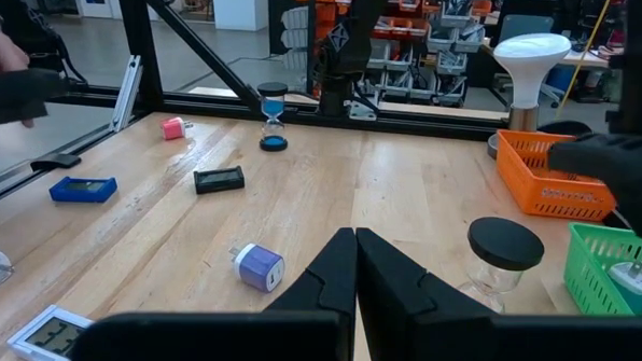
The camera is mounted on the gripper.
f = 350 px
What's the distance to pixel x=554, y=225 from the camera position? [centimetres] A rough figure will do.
42 centimetres
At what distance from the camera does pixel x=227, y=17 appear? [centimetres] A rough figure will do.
475 centimetres
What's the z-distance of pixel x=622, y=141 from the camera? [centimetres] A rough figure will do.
24 centimetres
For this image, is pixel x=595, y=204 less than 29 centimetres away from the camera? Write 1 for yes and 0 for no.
0
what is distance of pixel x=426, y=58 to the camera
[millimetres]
2334 millimetres
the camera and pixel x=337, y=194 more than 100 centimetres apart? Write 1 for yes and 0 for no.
0
